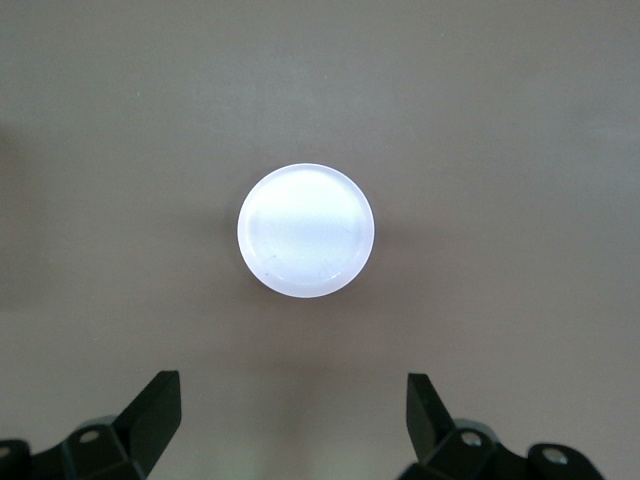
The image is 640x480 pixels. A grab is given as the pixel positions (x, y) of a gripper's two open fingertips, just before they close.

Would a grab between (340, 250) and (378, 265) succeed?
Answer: Yes

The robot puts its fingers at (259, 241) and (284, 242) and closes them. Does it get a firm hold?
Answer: No

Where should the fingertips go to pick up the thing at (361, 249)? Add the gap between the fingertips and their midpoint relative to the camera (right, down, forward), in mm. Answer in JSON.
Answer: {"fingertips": [[355, 228], [378, 226]], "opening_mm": 33, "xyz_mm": [62, -19, 540]}

